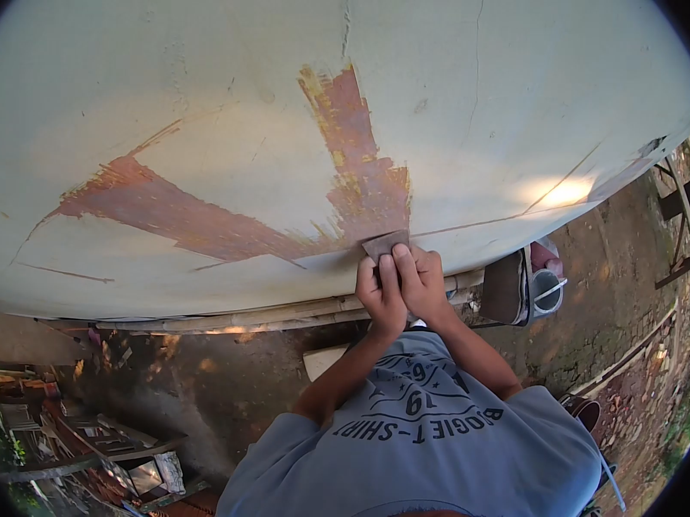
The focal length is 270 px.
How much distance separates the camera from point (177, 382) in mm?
1797

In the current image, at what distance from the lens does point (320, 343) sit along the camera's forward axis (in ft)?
5.889

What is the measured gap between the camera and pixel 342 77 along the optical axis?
0.087 m

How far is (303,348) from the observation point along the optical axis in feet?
5.755

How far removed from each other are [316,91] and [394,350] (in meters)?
0.525

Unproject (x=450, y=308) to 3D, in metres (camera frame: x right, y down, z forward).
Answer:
(0.149, 0.071, 0.352)

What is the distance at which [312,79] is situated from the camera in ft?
0.280

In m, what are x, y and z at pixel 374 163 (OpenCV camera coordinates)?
(0.019, -0.060, 0.160)

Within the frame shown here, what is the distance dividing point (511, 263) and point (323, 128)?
2.962 ft

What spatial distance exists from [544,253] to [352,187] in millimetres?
1340

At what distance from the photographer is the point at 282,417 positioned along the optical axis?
1.208ft

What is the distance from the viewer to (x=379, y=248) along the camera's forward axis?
0.329m

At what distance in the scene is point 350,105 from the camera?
0.105m

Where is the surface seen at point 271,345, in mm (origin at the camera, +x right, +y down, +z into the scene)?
(-509, 618, 1748)

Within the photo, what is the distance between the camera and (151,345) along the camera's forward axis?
192.3 centimetres
